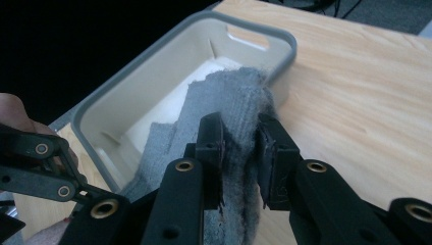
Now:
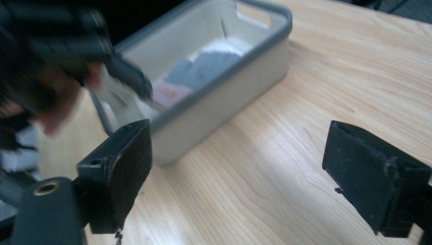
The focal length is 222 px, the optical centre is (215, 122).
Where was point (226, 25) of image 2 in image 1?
[216, 45]
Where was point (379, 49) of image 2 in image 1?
[374, 63]
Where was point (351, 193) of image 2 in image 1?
on the gripper
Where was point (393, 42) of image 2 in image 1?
[385, 55]
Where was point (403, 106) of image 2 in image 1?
[412, 122]
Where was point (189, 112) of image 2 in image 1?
hidden
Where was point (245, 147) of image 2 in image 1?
hidden
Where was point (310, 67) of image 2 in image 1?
[311, 86]
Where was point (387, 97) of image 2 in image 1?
[394, 113]
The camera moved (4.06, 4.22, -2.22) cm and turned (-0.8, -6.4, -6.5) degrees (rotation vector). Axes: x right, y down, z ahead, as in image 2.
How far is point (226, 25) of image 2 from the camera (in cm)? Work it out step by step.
Match in image 1: (216, 45)
Lens distortion: small
Corrected for the turn = (216, 45) rotated by (0.8, 6.4, 6.5) degrees = (250, 43)
Disparity in x = 250 - 226 = 24 px
Pixels from centre = 250 - 215 = 35 px
Depth = (focal length * move right - pixels from centre * move ahead) / disparity = (222 * 4.06 - 35 * (-2.22)) / 24 = (901.32 - (-77.7)) / 24 = 979.02 / 24 = 40.8 cm
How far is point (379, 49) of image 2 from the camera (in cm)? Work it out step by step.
Match in image 1: (374, 63)
Lens distortion: small
Corrected for the turn = (374, 63) rotated by (0.8, 6.4, 6.5) degrees = (422, 76)
Disparity in x = 422 - 379 = 43 px
Pixels from centre = 422 - 215 = 207 px
Depth = (focal length * move right - pixels from centre * move ahead) / disparity = (222 * 4.06 - 207 * (-2.22)) / 43 = (901.32 - (-459.54)) / 43 = 1360.86 / 43 = 31.6 cm
